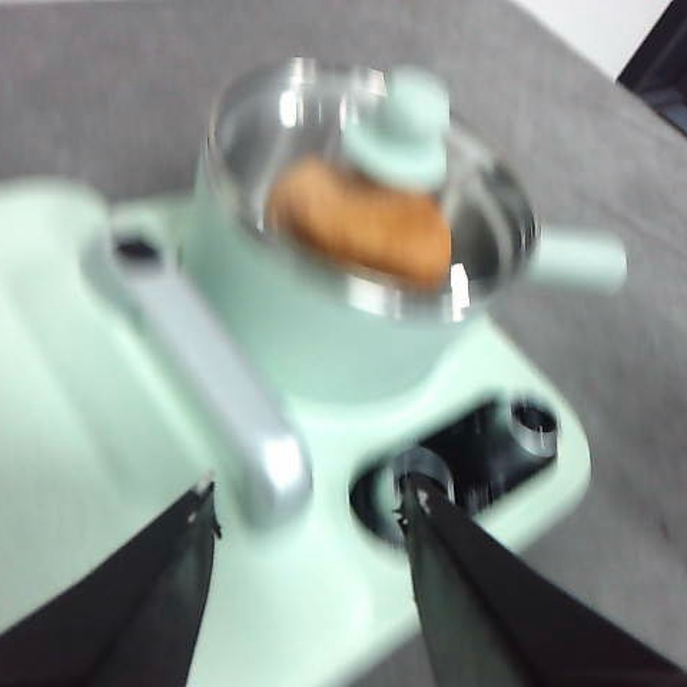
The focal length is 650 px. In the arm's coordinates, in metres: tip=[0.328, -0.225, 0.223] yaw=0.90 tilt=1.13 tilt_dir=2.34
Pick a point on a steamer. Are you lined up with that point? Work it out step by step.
Steamer: pixel (329, 308)
Where the gripper would land if it went straight down: (225, 648)
Error right in the image: about 0.025 m
Error up in the image: about 0.114 m
Image right, in the arm's axes = (cos(yaw), sin(yaw)) = (cos(0.90), sin(0.90)) = (0.622, 0.783)
Image up, in the arm's axes = (-sin(yaw), cos(yaw)) = (-0.783, 0.622)
Move = error right * image right + error up * image up = 0.025 * (0.622, 0.783) + 0.114 * (-0.783, 0.622) = (-0.074, 0.090) m
Goal = tip + move = (0.328, -0.225) + (-0.074, 0.090) = (0.254, -0.135) m
Length of the move = sqrt((-0.074)^2 + 0.090^2) = 0.117 m
Lined up (within 0.02 m)? 0.117 >= 0.02, so no
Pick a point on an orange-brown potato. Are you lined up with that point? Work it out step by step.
Orange-brown potato: pixel (361, 219)
Where the gripper would land if it went straight down: (225, 648)
Error right in the image: about 0.038 m
Error up in the image: about 0.167 m
Image right, in the arm's axes = (cos(yaw), sin(yaw)) = (cos(0.90), sin(0.90)) = (0.622, 0.783)
Image up, in the arm's axes = (-sin(yaw), cos(yaw)) = (-0.783, 0.622)
Move = error right * image right + error up * image up = 0.038 * (0.622, 0.783) + 0.167 * (-0.783, 0.622) = (-0.107, 0.134) m
Goal = tip + move = (0.328, -0.225) + (-0.107, 0.134) = (0.221, -0.091) m
Length of the move = sqrt((-0.107)^2 + 0.134^2) = 0.171 m
Lined up (within 0.02 m)? 0.171 >= 0.02, so no
